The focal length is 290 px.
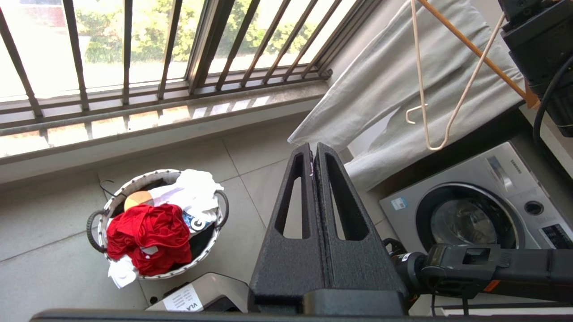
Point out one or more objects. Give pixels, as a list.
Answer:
- laundry basket (112, 202)

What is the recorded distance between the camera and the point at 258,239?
4.828 ft

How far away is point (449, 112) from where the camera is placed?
76.5cm

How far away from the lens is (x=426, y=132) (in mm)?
733

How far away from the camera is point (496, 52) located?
2.187ft

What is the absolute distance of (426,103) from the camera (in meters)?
0.790
